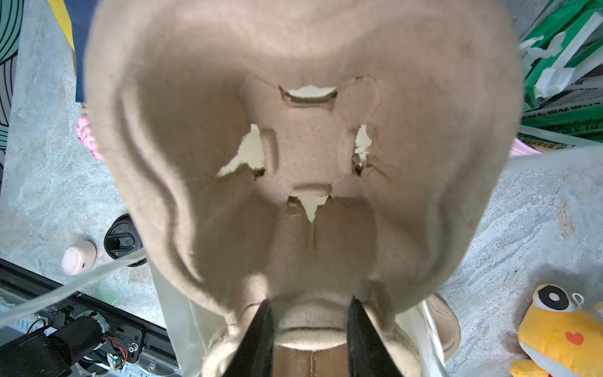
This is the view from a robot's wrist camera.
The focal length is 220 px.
Q1. What is the depth value of the surface at <546, 171>?
A1. about 305 mm

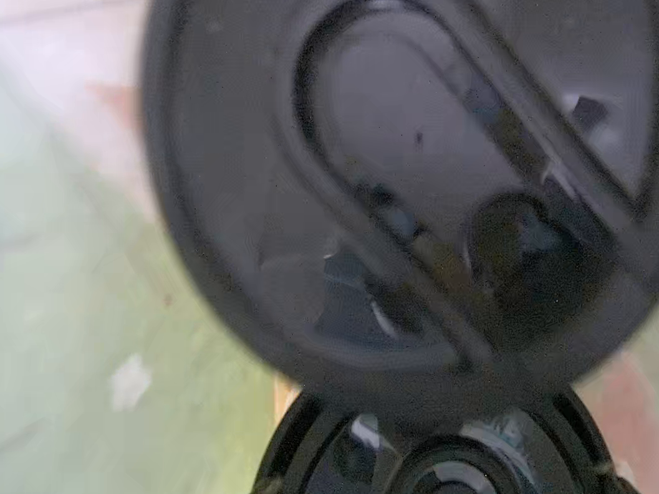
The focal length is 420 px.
Q2. What is the depth value of the surface at <27, 159>?
A2. about 246 mm

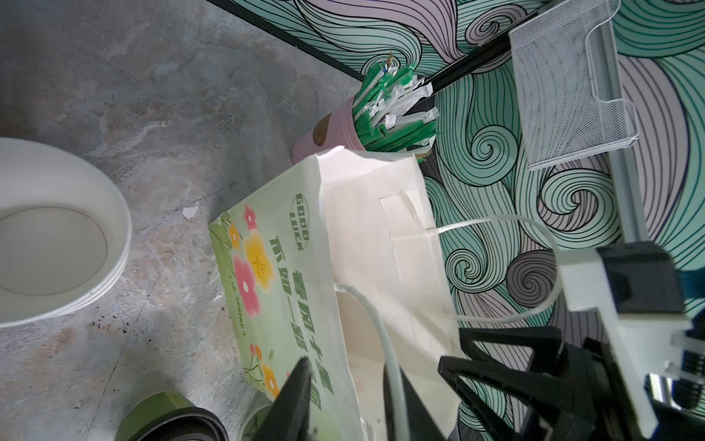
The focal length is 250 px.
Q3. What is the depth value of the surface at <285, 198>?
A3. about 155 mm

